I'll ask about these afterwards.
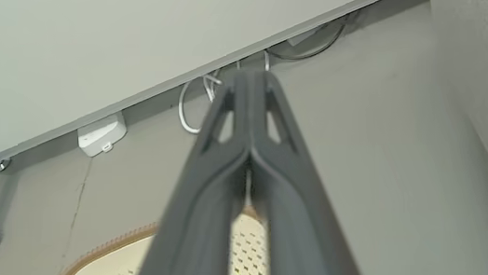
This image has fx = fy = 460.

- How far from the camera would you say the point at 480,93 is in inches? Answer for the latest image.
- 15.0 inches.
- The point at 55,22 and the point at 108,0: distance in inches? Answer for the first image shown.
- 3.9 inches.
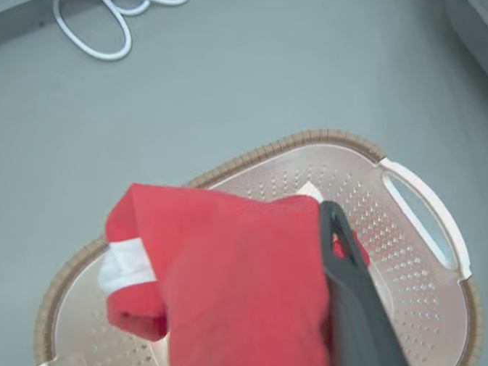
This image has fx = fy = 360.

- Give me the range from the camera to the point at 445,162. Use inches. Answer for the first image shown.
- 23.5 inches.
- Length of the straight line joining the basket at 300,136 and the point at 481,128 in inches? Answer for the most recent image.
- 12.7 inches.
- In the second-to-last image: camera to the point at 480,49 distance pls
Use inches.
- 13.4 inches.
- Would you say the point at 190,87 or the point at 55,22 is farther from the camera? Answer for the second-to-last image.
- The point at 190,87.
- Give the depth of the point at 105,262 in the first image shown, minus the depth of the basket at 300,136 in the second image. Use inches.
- 10.7 inches.
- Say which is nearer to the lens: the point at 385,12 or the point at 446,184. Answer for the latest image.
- The point at 446,184.
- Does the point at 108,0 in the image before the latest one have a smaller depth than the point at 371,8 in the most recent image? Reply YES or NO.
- NO.
